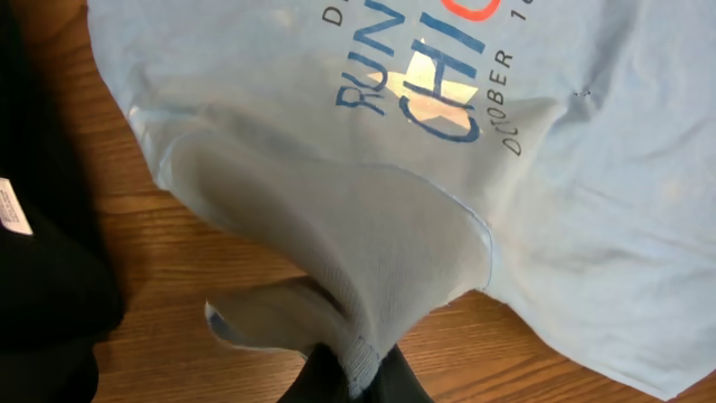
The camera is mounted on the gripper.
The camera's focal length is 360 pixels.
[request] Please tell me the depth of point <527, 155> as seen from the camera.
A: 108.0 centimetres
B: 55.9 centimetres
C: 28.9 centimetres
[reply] C
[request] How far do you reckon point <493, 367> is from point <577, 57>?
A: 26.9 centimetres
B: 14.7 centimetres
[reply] A
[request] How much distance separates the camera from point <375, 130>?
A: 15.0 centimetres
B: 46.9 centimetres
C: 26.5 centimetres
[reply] C
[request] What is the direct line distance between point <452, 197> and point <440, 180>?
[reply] 1.6 centimetres
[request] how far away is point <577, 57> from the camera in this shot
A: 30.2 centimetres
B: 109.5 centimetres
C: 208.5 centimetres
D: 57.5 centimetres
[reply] A
